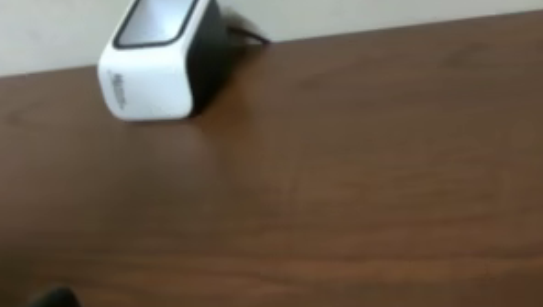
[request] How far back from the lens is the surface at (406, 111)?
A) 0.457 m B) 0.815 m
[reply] A
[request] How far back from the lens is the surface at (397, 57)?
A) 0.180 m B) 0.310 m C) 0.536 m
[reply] C
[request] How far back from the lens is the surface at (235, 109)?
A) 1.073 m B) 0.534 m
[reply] B
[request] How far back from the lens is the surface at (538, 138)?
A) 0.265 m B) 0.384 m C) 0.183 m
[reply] B
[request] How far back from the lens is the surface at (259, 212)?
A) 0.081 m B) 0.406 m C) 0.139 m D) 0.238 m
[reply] B
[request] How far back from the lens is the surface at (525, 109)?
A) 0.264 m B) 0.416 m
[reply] B
